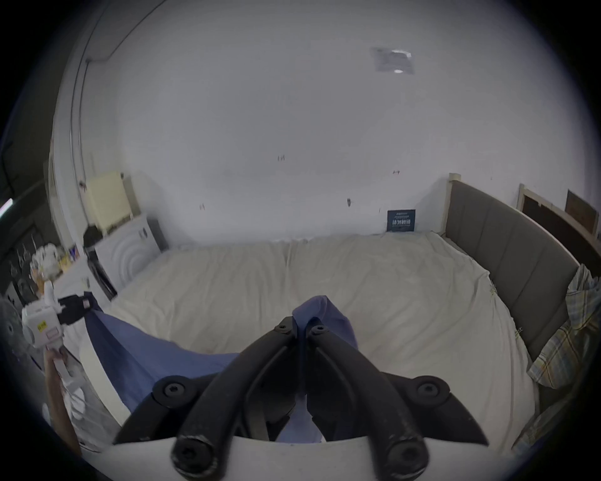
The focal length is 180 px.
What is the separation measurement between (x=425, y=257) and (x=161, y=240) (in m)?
2.04

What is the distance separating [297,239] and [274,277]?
13.31 inches

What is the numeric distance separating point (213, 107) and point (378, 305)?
130.7cm

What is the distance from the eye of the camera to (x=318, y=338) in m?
0.08

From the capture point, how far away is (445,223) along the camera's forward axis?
81.4 centimetres

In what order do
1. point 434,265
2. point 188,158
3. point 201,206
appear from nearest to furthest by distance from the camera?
point 434,265 → point 188,158 → point 201,206

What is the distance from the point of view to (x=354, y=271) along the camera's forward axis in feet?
2.25

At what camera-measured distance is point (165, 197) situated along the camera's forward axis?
1167 mm

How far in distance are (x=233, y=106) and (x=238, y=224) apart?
76.3 cm

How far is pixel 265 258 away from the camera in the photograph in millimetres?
876

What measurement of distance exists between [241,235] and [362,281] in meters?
0.88

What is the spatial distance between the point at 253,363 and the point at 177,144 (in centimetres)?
141.1

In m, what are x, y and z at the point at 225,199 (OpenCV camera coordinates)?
(-0.488, -0.271, 1.081)

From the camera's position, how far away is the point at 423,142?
699mm

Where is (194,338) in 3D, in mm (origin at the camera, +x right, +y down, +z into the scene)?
(-367, 337, 486)

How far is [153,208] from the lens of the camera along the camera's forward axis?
1252 millimetres

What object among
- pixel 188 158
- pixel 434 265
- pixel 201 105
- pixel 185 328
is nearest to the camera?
pixel 185 328

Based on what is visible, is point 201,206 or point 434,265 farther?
point 201,206

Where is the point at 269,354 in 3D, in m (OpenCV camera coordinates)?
(-0.014, 0.051, 0.068)

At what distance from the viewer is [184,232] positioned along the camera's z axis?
1.30 metres

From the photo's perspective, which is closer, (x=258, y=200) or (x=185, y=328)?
(x=185, y=328)

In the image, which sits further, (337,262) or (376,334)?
(337,262)

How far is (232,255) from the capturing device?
38.05 inches
